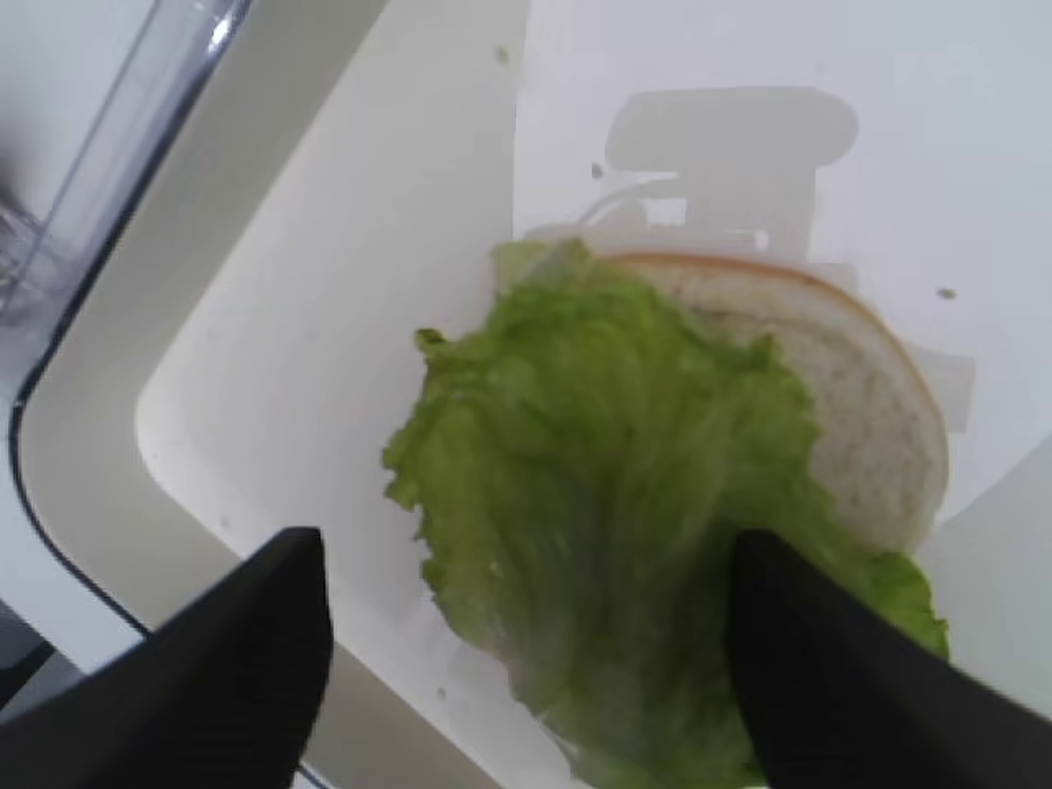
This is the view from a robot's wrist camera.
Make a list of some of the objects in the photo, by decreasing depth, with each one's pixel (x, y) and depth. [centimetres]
white tray: [240, 370], 17.5 cm
clear plastic container: [94, 94], 16.4 cm
bread bun: [880, 451], 13.4 cm
green lettuce leaf: [584, 467], 12.0 cm

